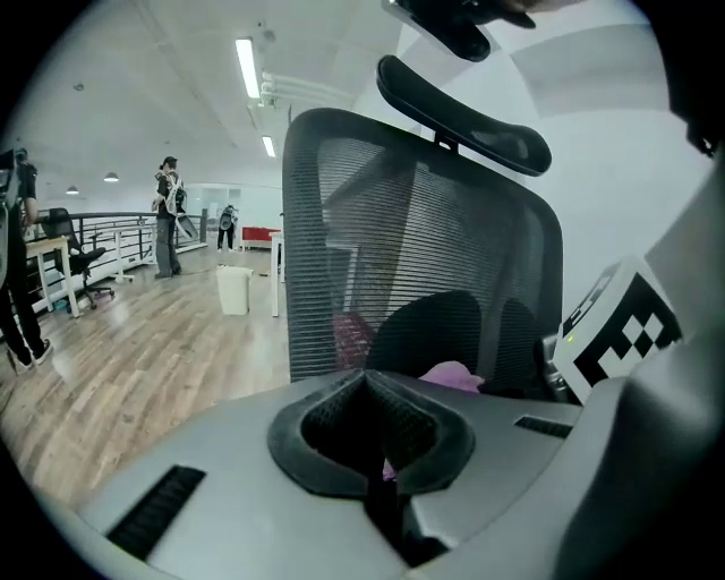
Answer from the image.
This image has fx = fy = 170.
Along the viewing direction, how far away is the spot at pixel (x=367, y=312)?
=> About 15.4 cm
which one closer to camera, the spot at pixel (x=281, y=383) or the spot at pixel (x=333, y=145)?
=> The spot at pixel (x=333, y=145)
Give me the range from the camera to the spot at pixel (x=391, y=400).
=> About 7.9 cm
Please determine how far apart the spot at pixel (x=233, y=367) and the spot at pixel (x=391, y=400) are.
=> About 127.9 cm
how far the spot at pixel (x=492, y=296) from the spot at pixel (x=279, y=338)
=> About 150.6 cm
